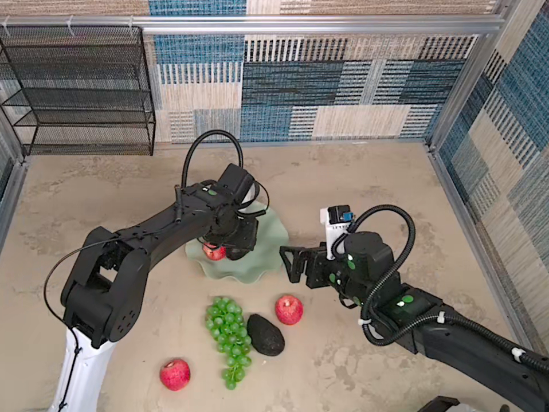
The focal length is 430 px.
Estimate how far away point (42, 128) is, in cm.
118.9
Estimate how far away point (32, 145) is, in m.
1.12
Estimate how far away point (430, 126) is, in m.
1.24
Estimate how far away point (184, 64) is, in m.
1.07
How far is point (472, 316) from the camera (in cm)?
91.5
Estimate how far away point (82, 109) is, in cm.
117.4
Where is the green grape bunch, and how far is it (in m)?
(227, 325), 0.868 m
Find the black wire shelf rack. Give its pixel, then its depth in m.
(66, 90), 1.129 m
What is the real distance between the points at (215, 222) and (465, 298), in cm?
60.2
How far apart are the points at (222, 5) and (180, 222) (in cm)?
54.9
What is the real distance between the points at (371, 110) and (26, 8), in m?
0.90
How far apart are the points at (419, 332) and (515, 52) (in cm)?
71.6
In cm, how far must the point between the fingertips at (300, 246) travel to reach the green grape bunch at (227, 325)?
21.4
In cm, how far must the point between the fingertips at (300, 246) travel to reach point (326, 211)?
12.1
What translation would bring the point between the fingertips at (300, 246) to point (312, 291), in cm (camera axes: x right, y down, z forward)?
4.5, 11.3, 9.9
